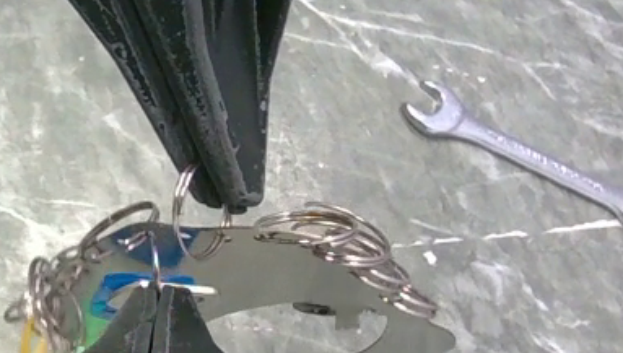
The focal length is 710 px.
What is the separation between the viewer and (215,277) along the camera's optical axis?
0.563ft

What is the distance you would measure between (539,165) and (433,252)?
3.70 inches

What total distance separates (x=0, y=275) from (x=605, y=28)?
1.370 feet

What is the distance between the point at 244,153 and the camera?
0.491 ft

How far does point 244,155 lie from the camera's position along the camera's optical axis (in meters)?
0.150

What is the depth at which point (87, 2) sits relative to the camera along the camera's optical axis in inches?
5.05

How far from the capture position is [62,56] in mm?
375

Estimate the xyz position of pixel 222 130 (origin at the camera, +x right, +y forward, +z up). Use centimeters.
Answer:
(-1.8, 14.1, 0.9)

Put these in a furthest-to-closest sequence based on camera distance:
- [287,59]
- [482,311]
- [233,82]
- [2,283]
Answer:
1. [287,59]
2. [482,311]
3. [2,283]
4. [233,82]

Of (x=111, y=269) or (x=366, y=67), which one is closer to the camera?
(x=111, y=269)

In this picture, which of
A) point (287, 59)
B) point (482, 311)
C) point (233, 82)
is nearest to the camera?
point (233, 82)

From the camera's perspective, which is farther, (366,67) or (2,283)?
(366,67)

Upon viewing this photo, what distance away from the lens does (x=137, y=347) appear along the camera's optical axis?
0.103m

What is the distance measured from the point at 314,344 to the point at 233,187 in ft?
0.715

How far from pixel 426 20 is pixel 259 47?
326 millimetres

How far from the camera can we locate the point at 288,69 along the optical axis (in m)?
0.418

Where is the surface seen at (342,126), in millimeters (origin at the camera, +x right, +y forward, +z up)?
(15, 412, 28)

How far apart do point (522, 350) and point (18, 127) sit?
0.943 feet

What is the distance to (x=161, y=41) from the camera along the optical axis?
0.129 meters

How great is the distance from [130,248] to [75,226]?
0.189 meters

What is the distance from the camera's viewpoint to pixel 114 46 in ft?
0.436

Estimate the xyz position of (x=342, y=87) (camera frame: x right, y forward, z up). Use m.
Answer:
(0.016, 0.425, 0.052)
